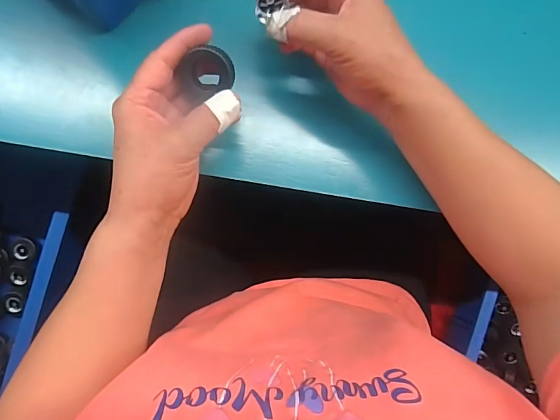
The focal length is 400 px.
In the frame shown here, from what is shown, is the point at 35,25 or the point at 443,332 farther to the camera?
the point at 443,332

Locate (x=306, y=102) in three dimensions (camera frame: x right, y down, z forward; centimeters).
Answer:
(2.6, -10.4, 38.9)

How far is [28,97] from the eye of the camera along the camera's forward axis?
0.339 metres

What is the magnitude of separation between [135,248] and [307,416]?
0.494ft

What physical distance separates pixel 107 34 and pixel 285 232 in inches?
13.18

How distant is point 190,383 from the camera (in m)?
0.229

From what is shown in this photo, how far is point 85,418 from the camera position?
0.218 metres

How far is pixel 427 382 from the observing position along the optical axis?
0.236 m

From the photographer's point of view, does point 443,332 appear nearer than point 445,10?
No

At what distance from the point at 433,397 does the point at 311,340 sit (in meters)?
0.098

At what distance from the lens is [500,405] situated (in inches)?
9.04

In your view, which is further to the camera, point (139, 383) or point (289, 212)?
point (289, 212)

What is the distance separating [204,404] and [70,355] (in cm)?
11.3

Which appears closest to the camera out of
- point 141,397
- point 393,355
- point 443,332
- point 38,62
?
point 141,397

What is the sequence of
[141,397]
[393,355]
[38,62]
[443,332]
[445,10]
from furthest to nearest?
[443,332], [445,10], [38,62], [393,355], [141,397]

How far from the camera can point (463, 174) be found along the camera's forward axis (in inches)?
11.26

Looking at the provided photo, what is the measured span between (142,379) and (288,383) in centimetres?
8.8

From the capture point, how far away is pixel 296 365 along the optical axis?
260mm

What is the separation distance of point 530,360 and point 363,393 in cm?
15.8

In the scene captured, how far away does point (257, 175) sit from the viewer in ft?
1.148

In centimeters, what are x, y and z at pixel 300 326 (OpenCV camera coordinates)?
(1.7, 9.6, 32.7)

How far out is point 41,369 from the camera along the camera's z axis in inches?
10.62

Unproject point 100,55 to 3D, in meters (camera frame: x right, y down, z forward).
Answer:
(-0.158, -0.136, 0.353)
